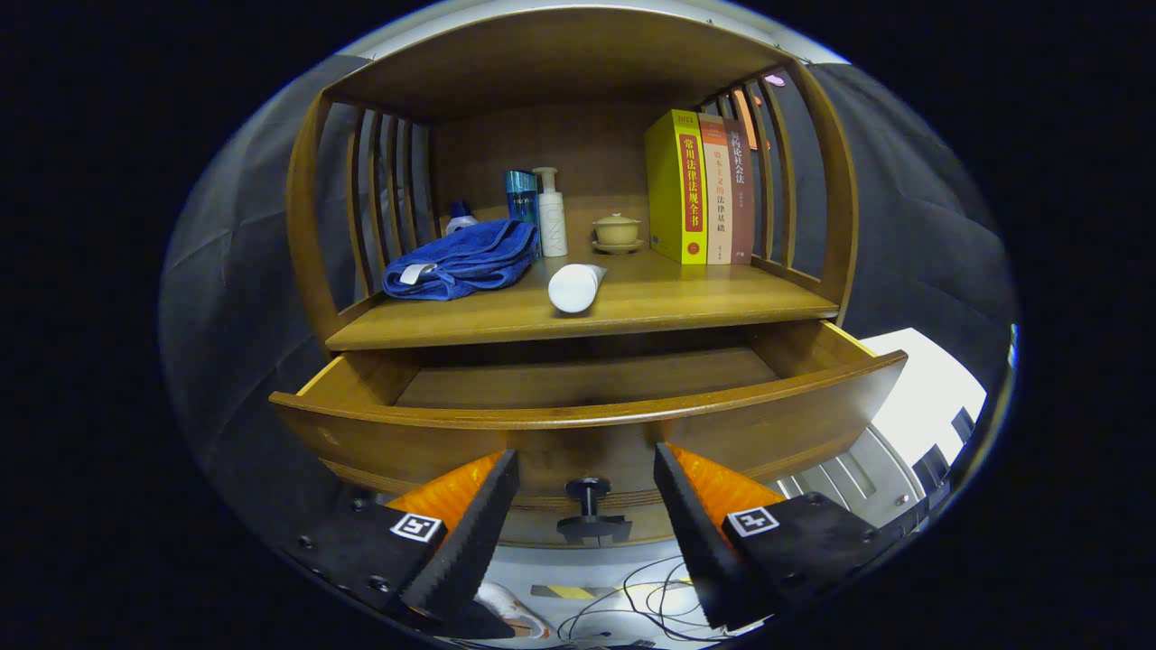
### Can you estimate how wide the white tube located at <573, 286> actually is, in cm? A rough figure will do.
4 cm.

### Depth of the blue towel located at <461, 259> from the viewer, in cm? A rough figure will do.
30 cm.

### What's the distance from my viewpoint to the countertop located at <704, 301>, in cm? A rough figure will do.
25 cm.

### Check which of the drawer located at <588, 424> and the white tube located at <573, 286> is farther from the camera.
The white tube.

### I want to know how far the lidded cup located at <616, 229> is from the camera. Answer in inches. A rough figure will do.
17 in.

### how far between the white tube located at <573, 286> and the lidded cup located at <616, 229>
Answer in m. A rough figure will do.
0.27 m.

